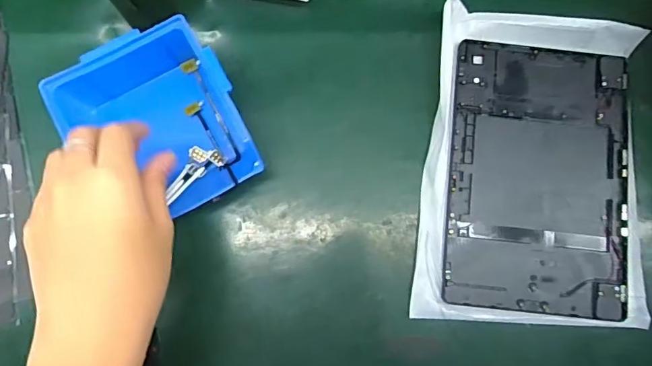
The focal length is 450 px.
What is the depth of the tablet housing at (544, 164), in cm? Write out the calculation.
Edge pixels: (534, 47), (534, 313)
Real size ≈ 23.7 cm
Size in pixels = 313 - 47 = 266 px
Depth = focal length · real size / size in pixels = 450 · 23.7 / 266 = 40.1 cm
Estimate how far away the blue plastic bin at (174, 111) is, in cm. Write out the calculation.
Edge pixels: (110, 40), (194, 208)
Real size ≈ 15.0 cm
Size in pixels = √((194 - 110)² + (208 - 40)²) = 188 px
Depth = focal length · real size / size in pixels = 450 · 15.0 / 188 = 35.9 cm
